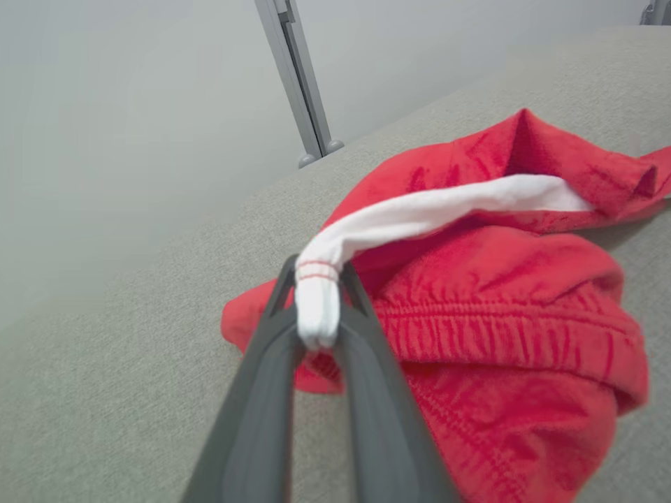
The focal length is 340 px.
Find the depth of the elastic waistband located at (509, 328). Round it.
Depth: 9 centimetres.

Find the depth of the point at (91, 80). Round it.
Depth: 47 centimetres.

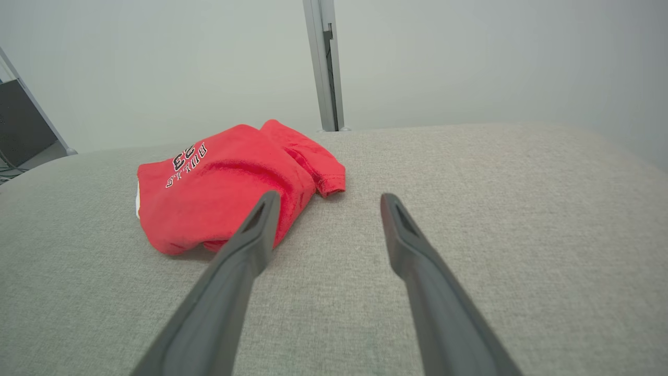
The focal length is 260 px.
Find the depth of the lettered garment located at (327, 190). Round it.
Depth: 24 centimetres.

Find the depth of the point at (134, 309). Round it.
Depth: 19 centimetres.

